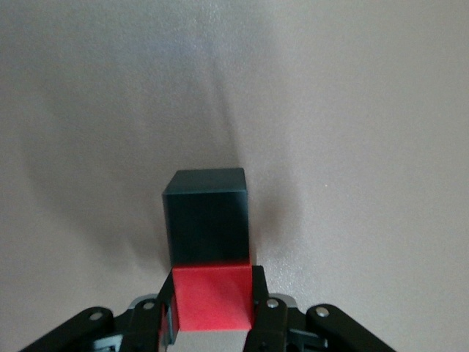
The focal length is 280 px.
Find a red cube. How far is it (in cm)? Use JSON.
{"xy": [212, 297], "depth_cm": 12.1}
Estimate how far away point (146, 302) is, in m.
0.119
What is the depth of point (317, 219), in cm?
16.3
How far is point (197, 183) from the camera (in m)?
0.126
